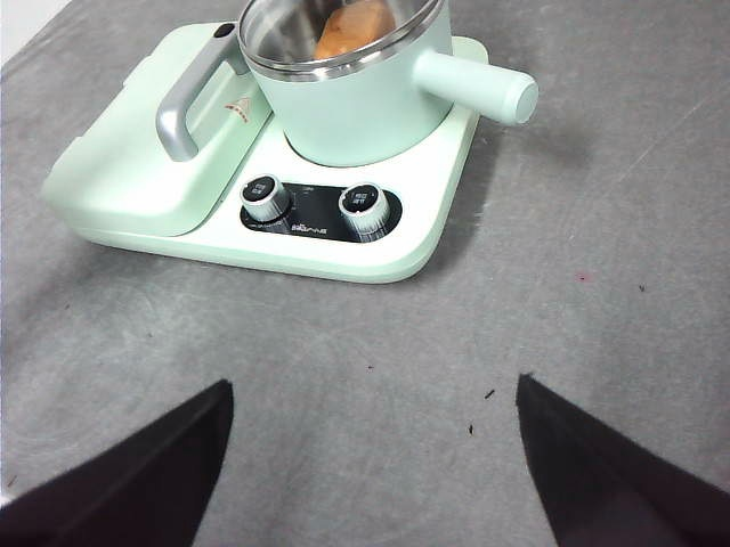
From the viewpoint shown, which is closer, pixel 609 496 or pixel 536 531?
pixel 609 496

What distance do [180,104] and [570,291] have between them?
1.051 feet

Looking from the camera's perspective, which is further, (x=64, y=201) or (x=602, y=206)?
(x=64, y=201)

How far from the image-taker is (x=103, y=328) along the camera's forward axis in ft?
1.489

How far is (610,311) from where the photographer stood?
341 millimetres

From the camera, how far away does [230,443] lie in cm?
35.9

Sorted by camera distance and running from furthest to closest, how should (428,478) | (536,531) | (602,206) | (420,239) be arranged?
(602,206) → (420,239) → (428,478) → (536,531)

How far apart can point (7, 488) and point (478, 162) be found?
0.455 m

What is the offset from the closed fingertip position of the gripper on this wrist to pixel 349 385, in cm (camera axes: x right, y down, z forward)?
(-1.8, 5.0, 23.7)

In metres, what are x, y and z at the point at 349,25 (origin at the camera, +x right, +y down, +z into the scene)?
(-0.017, -0.174, 0.365)

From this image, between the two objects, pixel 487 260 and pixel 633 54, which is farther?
pixel 633 54

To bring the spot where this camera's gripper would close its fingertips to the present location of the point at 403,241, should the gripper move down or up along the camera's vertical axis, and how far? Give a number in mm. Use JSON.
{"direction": "up", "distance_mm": 51}

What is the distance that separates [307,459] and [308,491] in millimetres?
20

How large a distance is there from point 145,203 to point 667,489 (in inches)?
15.86

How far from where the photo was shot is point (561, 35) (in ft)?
1.687

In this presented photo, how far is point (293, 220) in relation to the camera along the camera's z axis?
389 millimetres

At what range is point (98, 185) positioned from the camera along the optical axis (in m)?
0.427

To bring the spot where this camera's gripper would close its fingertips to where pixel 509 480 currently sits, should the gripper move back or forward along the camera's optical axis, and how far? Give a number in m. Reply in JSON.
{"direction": "forward", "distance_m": 0.176}

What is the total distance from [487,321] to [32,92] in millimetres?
772

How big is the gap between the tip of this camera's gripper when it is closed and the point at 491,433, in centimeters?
21.8

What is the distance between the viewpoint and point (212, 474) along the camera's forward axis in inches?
4.35

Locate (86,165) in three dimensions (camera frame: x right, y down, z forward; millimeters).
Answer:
(-249, -92, 447)

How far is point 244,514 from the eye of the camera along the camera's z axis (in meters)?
0.329

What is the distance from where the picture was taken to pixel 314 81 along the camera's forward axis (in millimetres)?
341

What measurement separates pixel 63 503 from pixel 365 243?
29.4 cm

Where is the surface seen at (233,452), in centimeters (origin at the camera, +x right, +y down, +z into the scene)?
(-9.7, 12.5, 35.5)

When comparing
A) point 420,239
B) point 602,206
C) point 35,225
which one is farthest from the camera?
point 35,225
